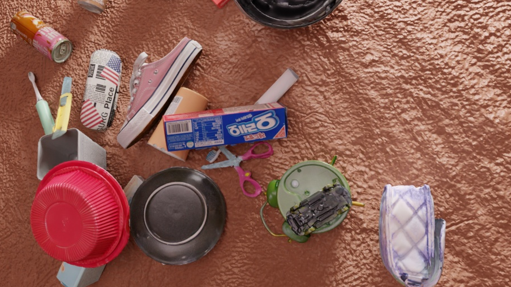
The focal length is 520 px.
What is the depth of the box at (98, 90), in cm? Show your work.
Endpoints: (108, 50), (95, 129)
Physical size: about 16.0 cm
Apparent size = sqrt((108 - 95)^2 + (129 - 50)^2) = 80 px
Depth = focal length * physical size / apparent size = 520 * 16.0 / 80 = 104.0 cm
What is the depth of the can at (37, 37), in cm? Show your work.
Endpoints: (13, 16), (70, 55)
Physical size: about 15.0 cm
Apparent size = sqrt((70 - 13)^2 + (55 - 16)^2) = 69 px
Depth = focal length * physical size / apparent size = 520 * 15.0 / 69 = 113.0 cm
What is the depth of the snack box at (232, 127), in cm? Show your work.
Endpoints: (164, 134), (287, 119)
Physical size: about 21.0 cm
Apparent size = sqrt((287 - 164)^2 + (134 - 119)^2) = 124 px
Depth = focal length * physical size / apparent size = 520 * 21.0 / 124 = 88.1 cm
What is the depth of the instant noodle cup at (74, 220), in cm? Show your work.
Endpoints: (79, 160), (80, 267)
Physical size: about 18.2 cm
Apparent size = sqrt((80 - 79)^2 + (267 - 160)^2) = 107 px
Depth = focal length * physical size / apparent size = 520 * 18.2 / 107 = 88.4 cm
